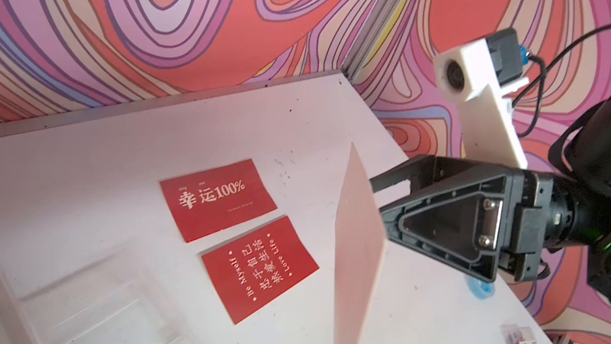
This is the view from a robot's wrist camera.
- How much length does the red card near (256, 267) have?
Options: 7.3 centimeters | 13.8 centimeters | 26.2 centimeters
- 13.8 centimeters
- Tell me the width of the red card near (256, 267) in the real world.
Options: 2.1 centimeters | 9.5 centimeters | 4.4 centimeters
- 9.5 centimeters
